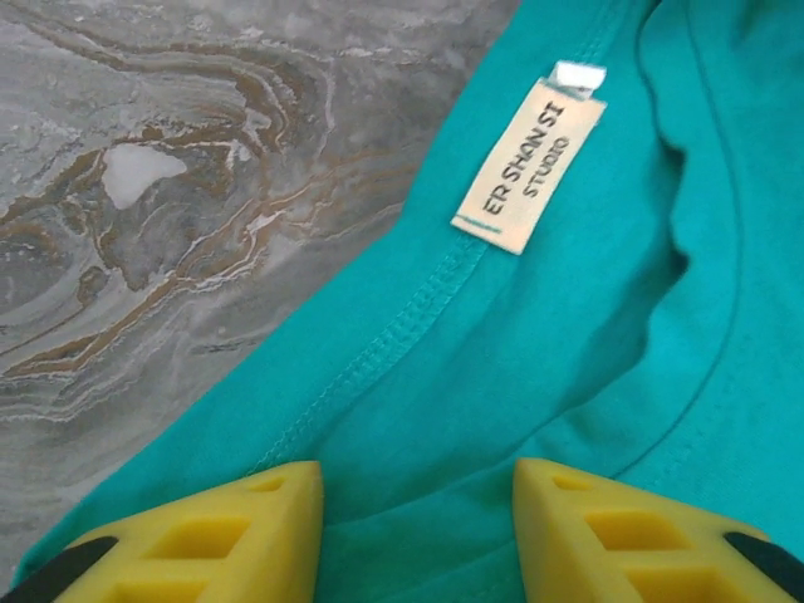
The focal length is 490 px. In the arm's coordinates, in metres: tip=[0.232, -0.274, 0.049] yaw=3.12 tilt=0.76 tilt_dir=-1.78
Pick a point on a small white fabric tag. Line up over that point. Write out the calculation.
Small white fabric tag: pixel (528, 156)
Where the gripper would land: (414, 487)
Gap right in the picture: about 0.022 m
Gap up in the picture: about 0.065 m
Picture right, in the arm's axes = (cos(yaw), sin(yaw)) = (cos(3.12), sin(3.12)) = (-1.000, 0.022)
Picture up, in the arm's axes = (-sin(yaw), cos(yaw)) = (-0.022, -1.000)
Move = gap right * picture right + gap up * picture up = 0.022 * (-1.000, 0.022) + 0.065 * (-0.022, -1.000) = (-0.023, -0.065) m
Goal = tip + move = (0.232, -0.274) + (-0.023, -0.065) = (0.209, -0.339) m
Length of the move = sqrt((-0.023)^2 + (-0.065)^2) = 0.069 m
Lined up before the move (within 0.02 m)? 0.069 >= 0.02, so no
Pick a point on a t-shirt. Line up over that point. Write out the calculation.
T-shirt: pixel (565, 378)
Where the gripper would land: (414, 487)
Gap right in the picture: about 0.030 m
Gap up in the picture: about 0.021 m
Picture right, in the arm's axes = (cos(yaw), sin(yaw)) = (cos(3.12), sin(3.12)) = (-1.000, 0.022)
Picture up, in the arm's axes = (-sin(yaw), cos(yaw)) = (-0.022, -1.000)
Move = gap right * picture right + gap up * picture up = 0.030 * (-1.000, 0.022) + 0.021 * (-0.022, -1.000) = (-0.030, -0.020) m
Goal = tip + move = (0.232, -0.274) + (-0.030, -0.020) = (0.202, -0.294) m
Length of the move = sqrt((-0.030)^2 + (-0.020)^2) = 0.036 m
Lined up before the move (within 0.02 m)? 0.036 >= 0.02, so no
